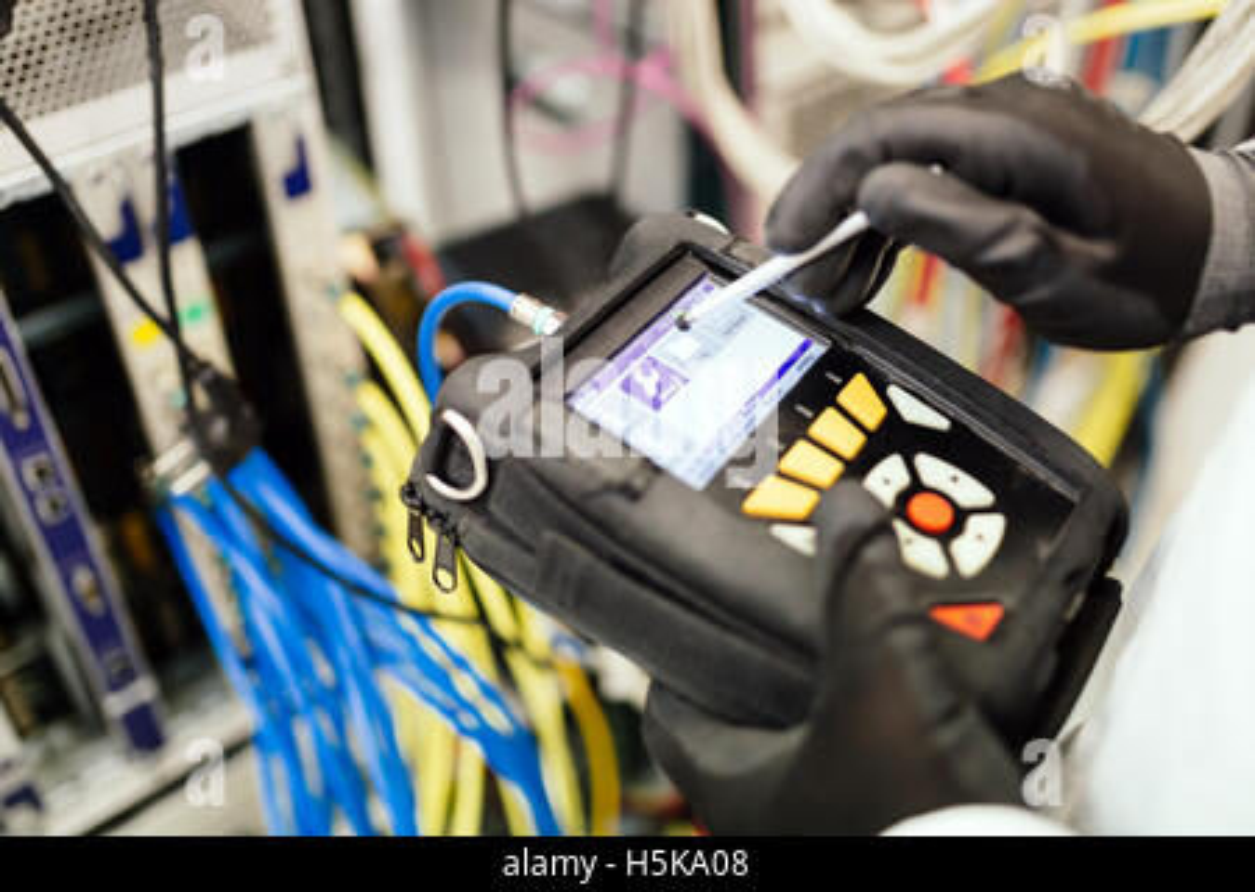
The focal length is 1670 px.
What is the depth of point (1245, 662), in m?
0.549
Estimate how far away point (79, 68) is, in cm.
65.3
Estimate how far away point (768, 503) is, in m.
0.564
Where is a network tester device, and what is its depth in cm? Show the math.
Pixel: (759, 542)
Opposite edges: (436, 408), (1116, 586)
Size in pixels = √((1116 - 436)² + (586 - 408)²) = 703 px
Physical size ≈ 24.1 cm
Distance from the camera = focal length · physical size / size in pixels = 1670 · 24.1 / 703 = 57.3 cm
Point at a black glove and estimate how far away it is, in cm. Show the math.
Pixel: (1013, 204)
Opposite edges: (801, 171), (1208, 238)
Size in pixels = √((1208 - 801)² + (238 - 171)²) = 412 px
Physical size ≈ 13.8 cm
Distance from the camera = focal length · physical size / size in pixels = 1670 · 13.8 / 412 = 55.9 cm
